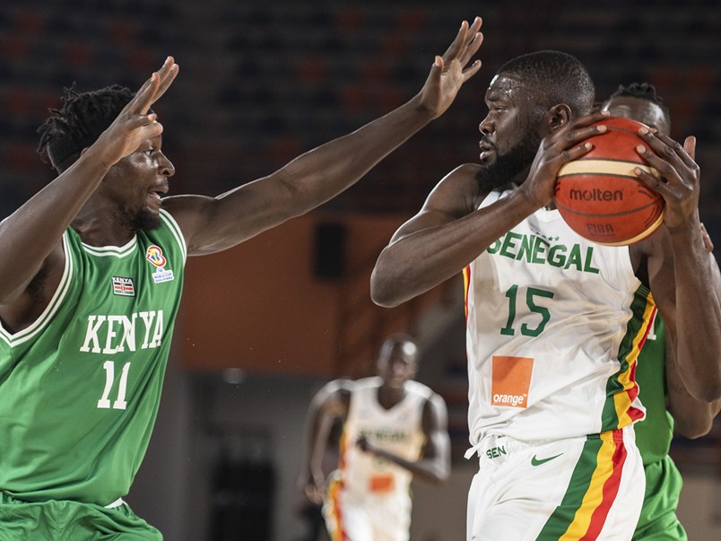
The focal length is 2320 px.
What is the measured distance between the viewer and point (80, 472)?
20.0ft

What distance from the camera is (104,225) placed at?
658 cm

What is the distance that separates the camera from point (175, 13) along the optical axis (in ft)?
109

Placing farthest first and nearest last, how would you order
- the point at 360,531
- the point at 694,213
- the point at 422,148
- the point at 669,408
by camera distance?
the point at 422,148 → the point at 360,531 → the point at 669,408 → the point at 694,213

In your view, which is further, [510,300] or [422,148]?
[422,148]

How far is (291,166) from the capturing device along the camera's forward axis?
754 centimetres

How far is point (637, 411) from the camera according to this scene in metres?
6.32

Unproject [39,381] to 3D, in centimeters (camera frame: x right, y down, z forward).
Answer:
(-84, 29, 604)

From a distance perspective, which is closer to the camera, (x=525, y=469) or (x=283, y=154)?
(x=525, y=469)

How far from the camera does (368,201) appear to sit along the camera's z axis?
79.2ft

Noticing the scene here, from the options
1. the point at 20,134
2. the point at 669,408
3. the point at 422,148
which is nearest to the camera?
the point at 669,408

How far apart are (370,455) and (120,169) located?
31.8 ft

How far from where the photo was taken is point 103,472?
6.13m

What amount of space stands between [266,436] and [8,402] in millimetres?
18301

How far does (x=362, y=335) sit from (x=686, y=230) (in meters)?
17.1

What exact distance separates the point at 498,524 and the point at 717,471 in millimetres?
12476

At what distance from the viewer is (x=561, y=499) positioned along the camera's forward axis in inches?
235

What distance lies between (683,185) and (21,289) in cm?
166

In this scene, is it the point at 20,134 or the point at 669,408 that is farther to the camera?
the point at 20,134

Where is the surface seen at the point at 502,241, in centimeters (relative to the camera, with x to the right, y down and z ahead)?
(39, -8, 630)

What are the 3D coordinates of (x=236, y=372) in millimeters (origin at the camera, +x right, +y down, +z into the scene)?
(-1196, 985, 22329)

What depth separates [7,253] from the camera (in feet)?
18.2

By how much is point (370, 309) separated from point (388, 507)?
7.60 m
